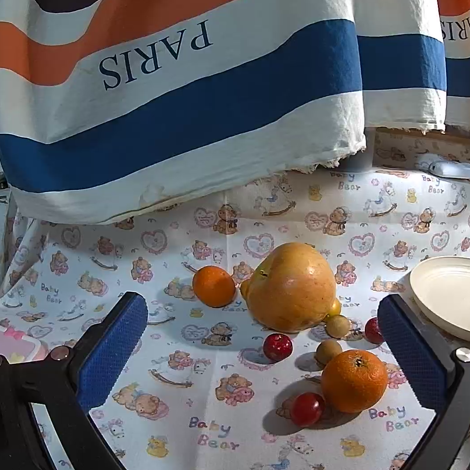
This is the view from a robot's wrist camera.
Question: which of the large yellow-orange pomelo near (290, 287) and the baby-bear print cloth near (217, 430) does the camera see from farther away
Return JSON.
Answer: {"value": "large yellow-orange pomelo"}

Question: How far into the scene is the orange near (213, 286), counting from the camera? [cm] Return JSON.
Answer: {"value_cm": 29.0}

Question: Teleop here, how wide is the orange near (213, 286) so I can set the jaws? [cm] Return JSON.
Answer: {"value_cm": 5.2}

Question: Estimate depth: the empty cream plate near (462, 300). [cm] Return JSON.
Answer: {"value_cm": 26.6}

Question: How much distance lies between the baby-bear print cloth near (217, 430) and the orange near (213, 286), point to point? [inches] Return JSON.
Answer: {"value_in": 6.4}

